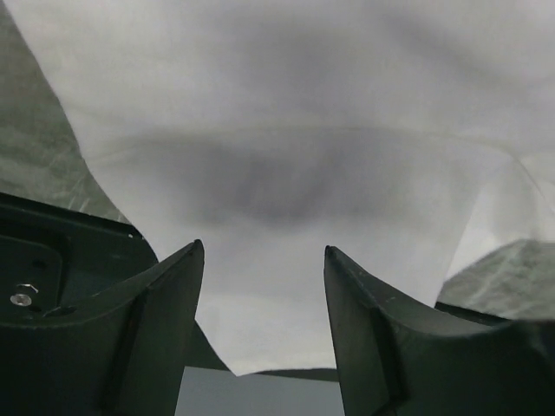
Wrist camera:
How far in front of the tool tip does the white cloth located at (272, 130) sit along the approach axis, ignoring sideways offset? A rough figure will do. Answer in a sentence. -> The approach-axis offset between the TCP and the white cloth is 35 millimeters.
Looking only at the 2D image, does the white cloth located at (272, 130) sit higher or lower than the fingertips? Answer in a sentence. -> In the 2D image, the white cloth located at (272, 130) appears higher than the fingertips.
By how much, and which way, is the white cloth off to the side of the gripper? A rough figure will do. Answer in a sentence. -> The side-to-side move that centers the gripper on the white cloth is 4 millimeters right.
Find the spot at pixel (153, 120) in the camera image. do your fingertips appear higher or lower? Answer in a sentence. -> In the camera image, the fingertips appear lower than the spot at pixel (153, 120).
